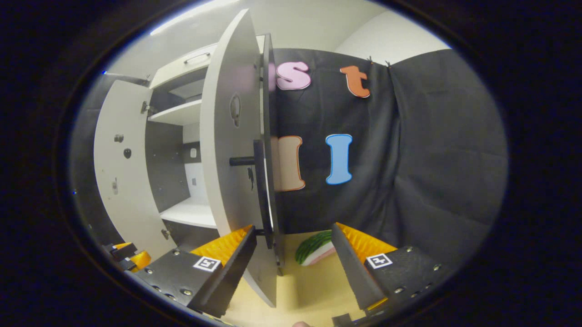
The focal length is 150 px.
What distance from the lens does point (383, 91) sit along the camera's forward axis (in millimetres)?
643

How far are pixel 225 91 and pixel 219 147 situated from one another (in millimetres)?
68

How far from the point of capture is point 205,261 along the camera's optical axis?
0.062 meters

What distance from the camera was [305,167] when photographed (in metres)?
0.712

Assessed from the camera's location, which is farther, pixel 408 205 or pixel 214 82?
pixel 408 205

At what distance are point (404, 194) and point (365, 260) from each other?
83.3 centimetres

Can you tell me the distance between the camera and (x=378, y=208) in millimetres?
751

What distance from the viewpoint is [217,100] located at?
0.343 feet

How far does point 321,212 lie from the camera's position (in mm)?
751

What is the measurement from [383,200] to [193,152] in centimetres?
110.9

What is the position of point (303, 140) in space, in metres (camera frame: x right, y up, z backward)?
(0.055, 0.149, -0.690)

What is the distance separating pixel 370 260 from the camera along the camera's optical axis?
0.064 meters

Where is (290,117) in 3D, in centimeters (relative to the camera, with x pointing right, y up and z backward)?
(-0.4, 27.5, -67.0)

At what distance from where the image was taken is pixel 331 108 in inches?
26.27

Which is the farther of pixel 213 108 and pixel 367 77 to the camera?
pixel 367 77

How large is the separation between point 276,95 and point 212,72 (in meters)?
0.634

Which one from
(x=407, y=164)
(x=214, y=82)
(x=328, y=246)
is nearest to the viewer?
(x=214, y=82)

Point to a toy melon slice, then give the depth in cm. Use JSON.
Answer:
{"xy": [313, 246], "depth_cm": 52.0}

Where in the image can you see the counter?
[313, 290]
